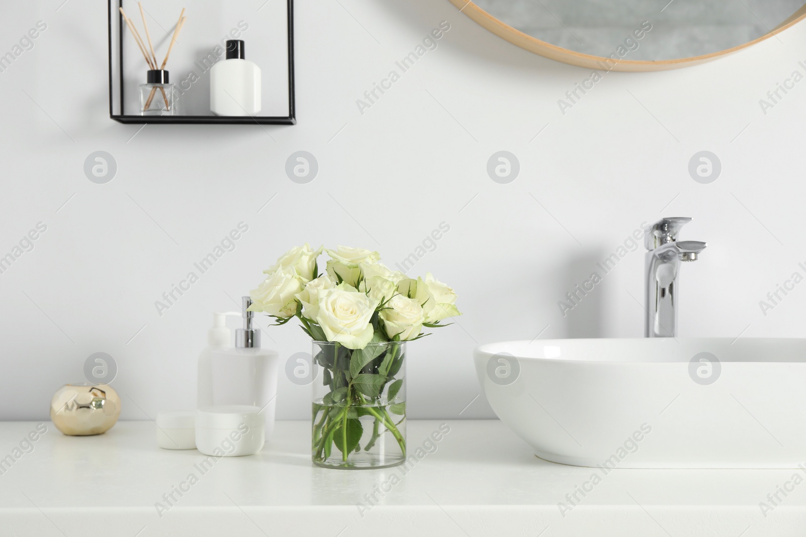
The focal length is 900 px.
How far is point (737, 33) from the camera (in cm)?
124.1
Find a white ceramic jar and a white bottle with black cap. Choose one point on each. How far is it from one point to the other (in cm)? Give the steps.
White ceramic jar: at (229, 430), depth ≈ 100.5 cm
White bottle with black cap: at (234, 84), depth ≈ 119.9 cm
Offset in the image plane ≈ 43.0 cm
Depth offset = 119.9 − 100.5 = 19.4 cm
Straight-line distance = √(offset in the image plane² + depth offset²) = √(43.0² + 19.4²) = 47.2 cm
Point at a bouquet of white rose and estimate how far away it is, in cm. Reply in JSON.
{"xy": [355, 342], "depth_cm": 92.4}
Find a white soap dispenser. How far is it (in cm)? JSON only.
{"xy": [243, 374], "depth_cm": 107.3}
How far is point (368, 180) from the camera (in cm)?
124.3
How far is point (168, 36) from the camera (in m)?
1.24
